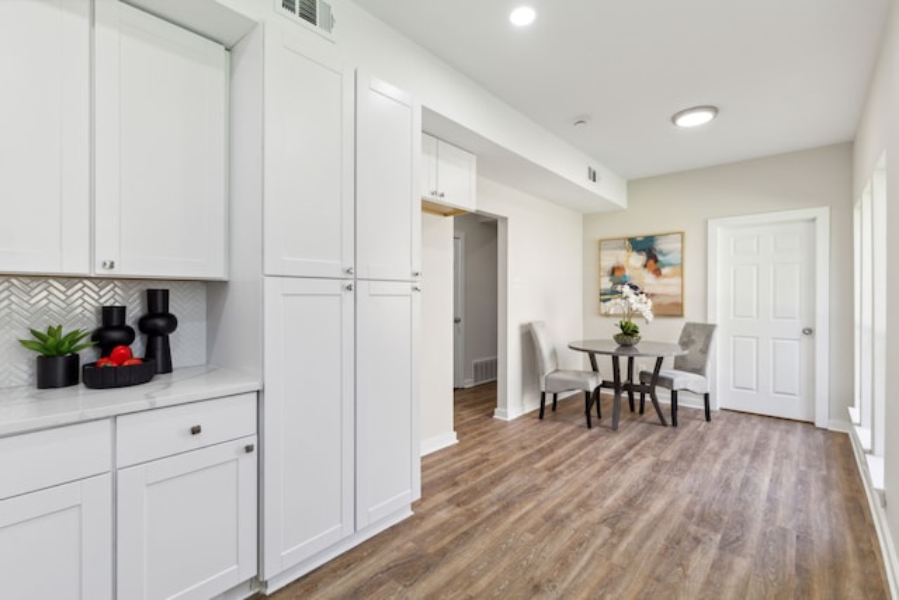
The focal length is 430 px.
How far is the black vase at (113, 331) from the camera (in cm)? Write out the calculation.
Edge pixels: (107, 305), (107, 356)
Actual size ≈ 20.9 cm
Size in the image = 356 − 305 = 51 px
Distance = focal length × actual size ÷ size in the image = 430 × 20.9 ÷ 51 = 176.2 cm
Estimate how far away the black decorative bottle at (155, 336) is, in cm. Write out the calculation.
Edge pixels: (157, 288), (157, 373)
Actual size ≈ 36.7 cm
Size in the image = 373 − 288 = 85 px
Distance = focal length × actual size ÷ size in the image = 430 × 36.7 ÷ 85 = 185.7 cm
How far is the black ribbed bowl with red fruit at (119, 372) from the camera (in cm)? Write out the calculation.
Edge pixels: (81, 377), (156, 370)
Actual size ≈ 27.8 cm
Size in the image = √((156 − 81)² + (377 − 370)²) = 75 px
Distance = focal length × actual size ÷ size in the image = 430 × 27.8 ÷ 75 = 159.4 cm
